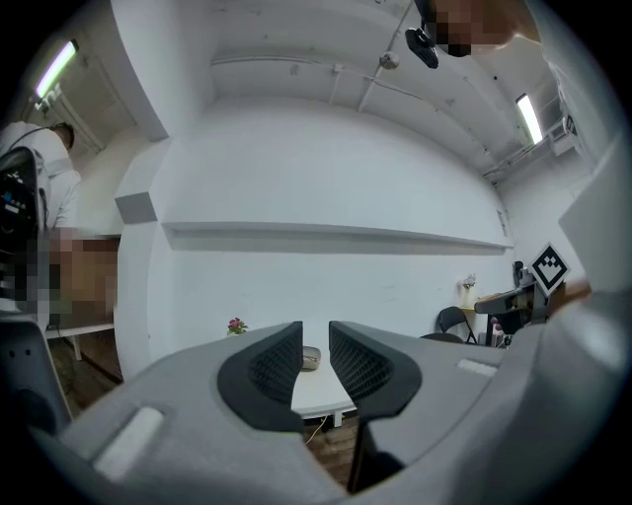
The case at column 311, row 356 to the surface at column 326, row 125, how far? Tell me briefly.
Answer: 71.9 inches
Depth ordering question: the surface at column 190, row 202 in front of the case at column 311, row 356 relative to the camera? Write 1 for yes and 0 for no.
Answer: 0
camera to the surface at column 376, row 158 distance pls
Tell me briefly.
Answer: 48.1 inches from the camera.
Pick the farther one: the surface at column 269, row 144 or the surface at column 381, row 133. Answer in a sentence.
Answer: My answer is the surface at column 381, row 133.
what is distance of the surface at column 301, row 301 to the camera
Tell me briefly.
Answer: 38.3 inches or so.
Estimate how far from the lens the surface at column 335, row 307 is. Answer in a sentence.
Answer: It's about 39.6 inches away.
